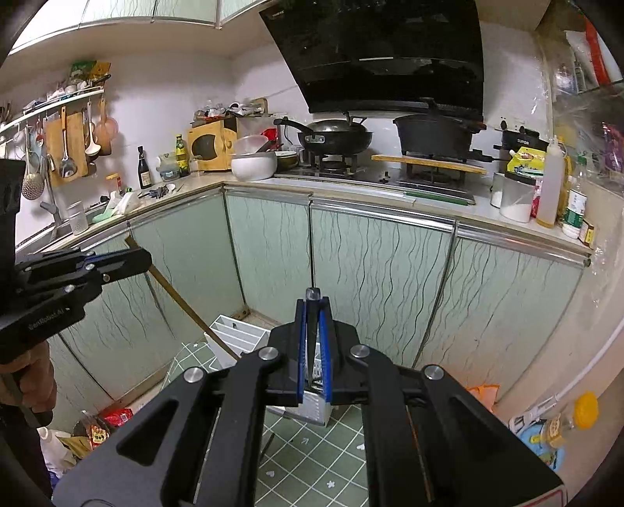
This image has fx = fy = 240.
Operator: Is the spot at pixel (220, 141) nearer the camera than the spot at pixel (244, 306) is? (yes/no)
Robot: Yes
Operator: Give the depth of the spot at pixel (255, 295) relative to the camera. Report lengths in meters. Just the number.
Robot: 1.166
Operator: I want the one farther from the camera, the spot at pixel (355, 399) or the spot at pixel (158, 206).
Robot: spot at pixel (158, 206)
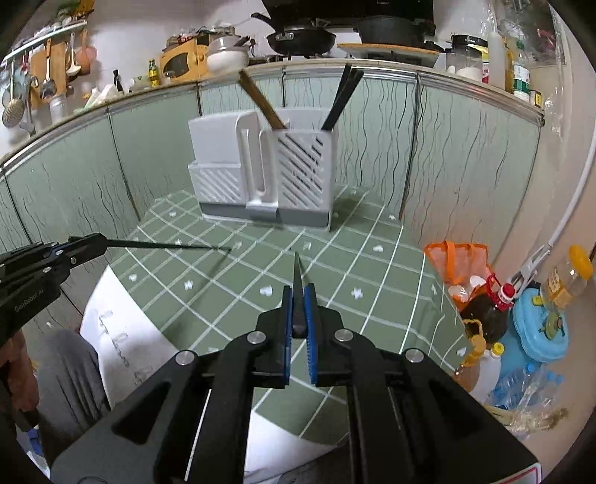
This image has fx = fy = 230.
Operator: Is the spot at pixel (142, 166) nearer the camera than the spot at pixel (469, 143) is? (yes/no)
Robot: No
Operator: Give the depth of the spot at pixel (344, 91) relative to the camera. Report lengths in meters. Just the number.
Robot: 0.203
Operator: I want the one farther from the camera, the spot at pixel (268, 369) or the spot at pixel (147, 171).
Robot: spot at pixel (147, 171)
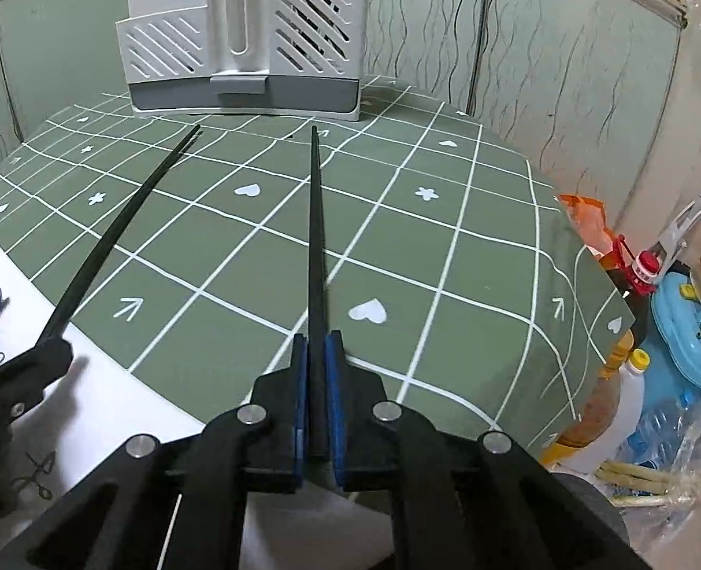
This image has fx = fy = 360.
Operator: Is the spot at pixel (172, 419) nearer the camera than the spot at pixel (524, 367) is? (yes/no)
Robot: Yes
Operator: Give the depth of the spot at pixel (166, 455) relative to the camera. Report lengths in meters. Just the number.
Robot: 0.065
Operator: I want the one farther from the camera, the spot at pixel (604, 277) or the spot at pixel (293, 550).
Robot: spot at pixel (604, 277)
